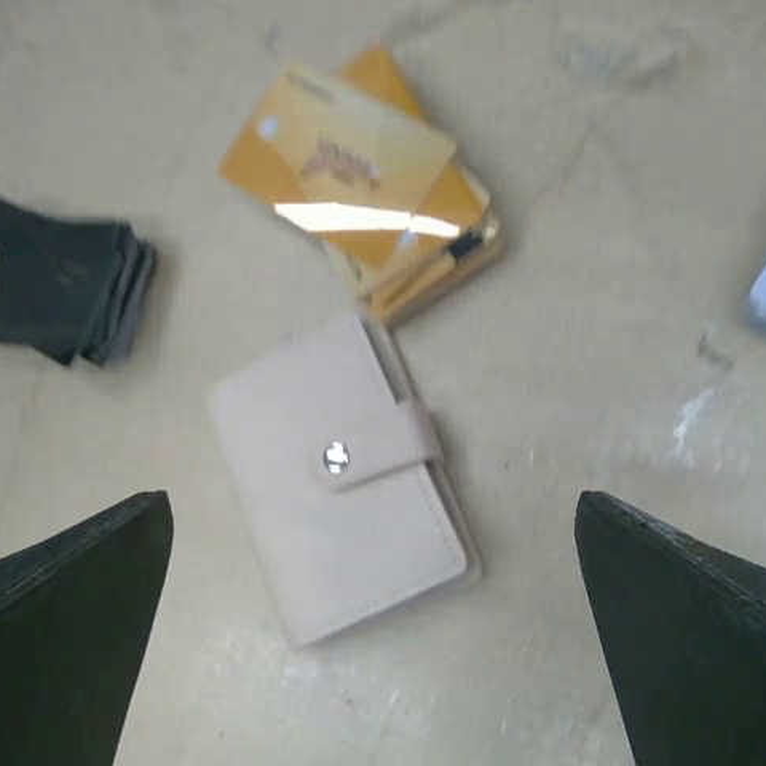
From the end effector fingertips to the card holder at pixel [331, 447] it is 10.4 centimeters.
